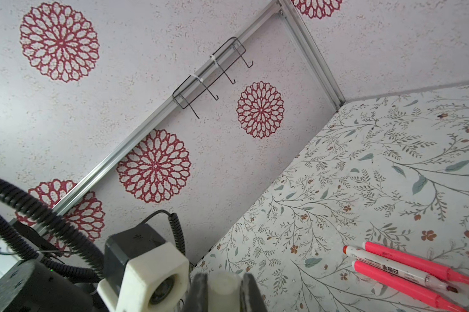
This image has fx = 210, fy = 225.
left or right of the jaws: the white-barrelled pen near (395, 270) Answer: right
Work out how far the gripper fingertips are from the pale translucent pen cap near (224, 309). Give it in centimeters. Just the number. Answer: 1.0
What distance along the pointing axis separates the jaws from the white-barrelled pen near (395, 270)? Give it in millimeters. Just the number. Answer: 127
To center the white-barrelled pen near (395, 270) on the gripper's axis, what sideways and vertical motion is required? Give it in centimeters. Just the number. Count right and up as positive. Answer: 22.5, -15.4
